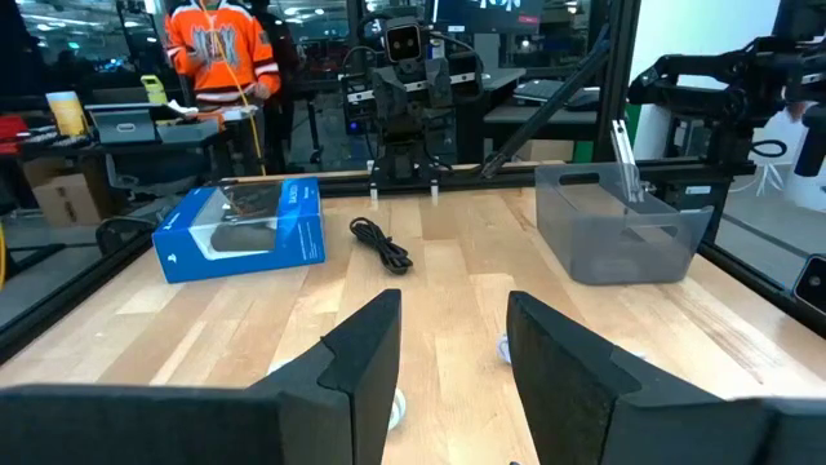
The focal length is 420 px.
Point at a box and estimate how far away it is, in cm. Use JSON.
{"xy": [241, 227], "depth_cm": 48.9}
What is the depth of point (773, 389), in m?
0.306
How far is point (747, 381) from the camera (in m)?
0.315
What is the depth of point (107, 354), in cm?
37.8
